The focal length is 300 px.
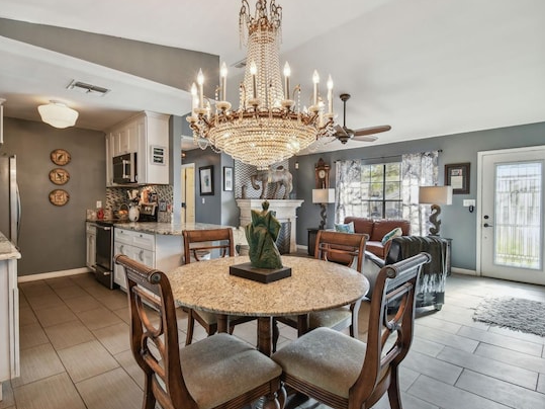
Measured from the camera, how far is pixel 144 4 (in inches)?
89.0

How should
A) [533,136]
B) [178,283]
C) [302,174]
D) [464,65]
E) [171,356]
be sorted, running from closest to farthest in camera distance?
1. [171,356]
2. [178,283]
3. [464,65]
4. [533,136]
5. [302,174]

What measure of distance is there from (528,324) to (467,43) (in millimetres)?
2822

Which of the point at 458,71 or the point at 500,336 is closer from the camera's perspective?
the point at 500,336

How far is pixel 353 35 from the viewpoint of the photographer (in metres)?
3.02

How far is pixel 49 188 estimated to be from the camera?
4449 millimetres

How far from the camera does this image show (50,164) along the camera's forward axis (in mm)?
4447

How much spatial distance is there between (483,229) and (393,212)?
1483 mm

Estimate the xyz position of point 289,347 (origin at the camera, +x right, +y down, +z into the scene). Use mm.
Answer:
(83, 705, 1484)

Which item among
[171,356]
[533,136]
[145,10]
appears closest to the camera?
[171,356]

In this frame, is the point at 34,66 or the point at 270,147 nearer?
the point at 270,147

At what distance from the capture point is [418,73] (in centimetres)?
357

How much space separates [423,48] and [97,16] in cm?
303

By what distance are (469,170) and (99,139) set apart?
20.2ft

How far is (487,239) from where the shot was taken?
4881mm

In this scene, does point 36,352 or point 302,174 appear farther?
point 302,174

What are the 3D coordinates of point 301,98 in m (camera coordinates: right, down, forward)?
(0.44, -1.61, 4.56)

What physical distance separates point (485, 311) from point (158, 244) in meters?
3.70

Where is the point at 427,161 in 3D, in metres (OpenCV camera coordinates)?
(2.79, -0.78, 5.47)

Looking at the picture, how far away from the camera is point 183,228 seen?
3360mm

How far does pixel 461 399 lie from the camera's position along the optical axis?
190cm

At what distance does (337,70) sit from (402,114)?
5.53 ft

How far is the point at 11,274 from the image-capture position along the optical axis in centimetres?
184
